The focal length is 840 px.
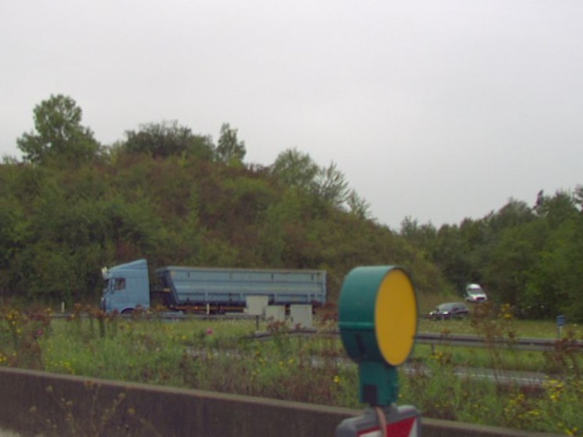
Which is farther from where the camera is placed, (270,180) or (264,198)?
(270,180)

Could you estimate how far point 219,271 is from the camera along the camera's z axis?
165 ft

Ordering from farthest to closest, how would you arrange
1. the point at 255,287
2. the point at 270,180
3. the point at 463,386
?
the point at 270,180
the point at 255,287
the point at 463,386

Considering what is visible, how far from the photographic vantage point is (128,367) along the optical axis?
18.0 ft

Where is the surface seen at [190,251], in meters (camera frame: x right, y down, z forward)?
(-7.61, 2.39, 62.33)

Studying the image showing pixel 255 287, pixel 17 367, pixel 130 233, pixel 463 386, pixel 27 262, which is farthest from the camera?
pixel 130 233

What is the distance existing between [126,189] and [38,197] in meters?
7.47

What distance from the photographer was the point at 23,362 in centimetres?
638

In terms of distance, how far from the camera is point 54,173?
73155mm

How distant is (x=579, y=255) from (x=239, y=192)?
3703cm

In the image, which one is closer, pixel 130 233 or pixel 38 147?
pixel 130 233

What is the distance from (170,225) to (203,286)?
60.2 feet

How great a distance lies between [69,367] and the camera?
5.58 m

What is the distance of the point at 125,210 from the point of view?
64.5 m

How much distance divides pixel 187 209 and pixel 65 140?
618 inches

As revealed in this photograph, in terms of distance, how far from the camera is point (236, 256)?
63.5 meters

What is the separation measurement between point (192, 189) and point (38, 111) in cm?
1725

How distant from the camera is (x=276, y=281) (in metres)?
52.1

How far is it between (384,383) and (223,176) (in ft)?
250

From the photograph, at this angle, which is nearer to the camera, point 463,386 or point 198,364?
point 463,386

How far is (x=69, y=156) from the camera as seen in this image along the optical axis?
76581mm

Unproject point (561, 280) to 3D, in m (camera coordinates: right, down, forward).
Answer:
(14.10, 3.26, 48.03)

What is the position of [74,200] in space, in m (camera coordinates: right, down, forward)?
(-18.13, -1.59, 68.16)
